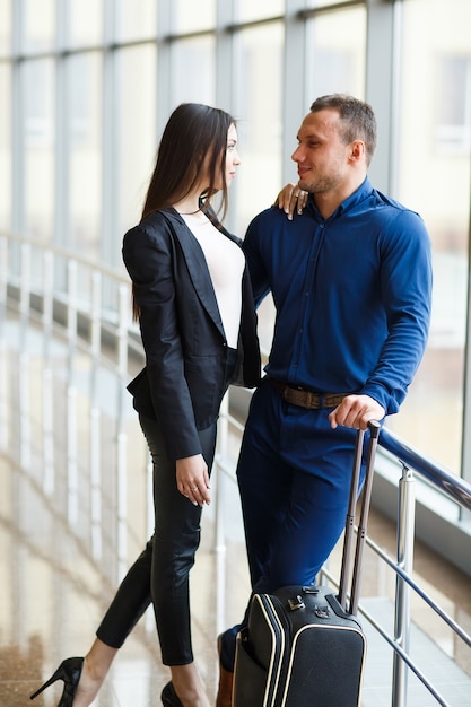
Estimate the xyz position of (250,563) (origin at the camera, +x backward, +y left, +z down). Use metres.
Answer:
(-4.47, -0.04, 0.52)

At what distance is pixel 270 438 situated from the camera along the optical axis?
423 cm

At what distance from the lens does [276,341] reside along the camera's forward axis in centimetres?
427

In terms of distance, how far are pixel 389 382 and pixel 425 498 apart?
4.04m

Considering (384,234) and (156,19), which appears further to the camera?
(156,19)

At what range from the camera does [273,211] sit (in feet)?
14.2

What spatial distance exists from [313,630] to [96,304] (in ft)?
22.2

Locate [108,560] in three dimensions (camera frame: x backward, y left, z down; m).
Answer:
(-6.73, 0.47, 0.77)

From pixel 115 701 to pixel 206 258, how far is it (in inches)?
58.9

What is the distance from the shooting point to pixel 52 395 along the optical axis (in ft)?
35.9

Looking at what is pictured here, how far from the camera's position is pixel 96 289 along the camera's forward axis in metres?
10.2

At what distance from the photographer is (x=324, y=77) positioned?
30.6ft

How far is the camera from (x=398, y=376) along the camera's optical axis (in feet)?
12.2

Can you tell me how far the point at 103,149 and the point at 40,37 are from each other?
297cm

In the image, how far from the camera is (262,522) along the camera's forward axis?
4326mm

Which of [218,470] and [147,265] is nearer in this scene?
[147,265]

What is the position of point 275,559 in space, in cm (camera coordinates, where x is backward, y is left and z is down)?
(-412, -9, 47)

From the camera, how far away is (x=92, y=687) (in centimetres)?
465

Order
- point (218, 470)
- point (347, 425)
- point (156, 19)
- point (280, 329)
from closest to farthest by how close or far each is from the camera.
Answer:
point (347, 425)
point (280, 329)
point (218, 470)
point (156, 19)

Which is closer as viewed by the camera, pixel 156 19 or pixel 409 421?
pixel 409 421

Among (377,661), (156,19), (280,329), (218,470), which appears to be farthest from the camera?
(156,19)

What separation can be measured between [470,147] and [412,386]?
141 centimetres

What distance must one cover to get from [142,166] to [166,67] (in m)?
1.58
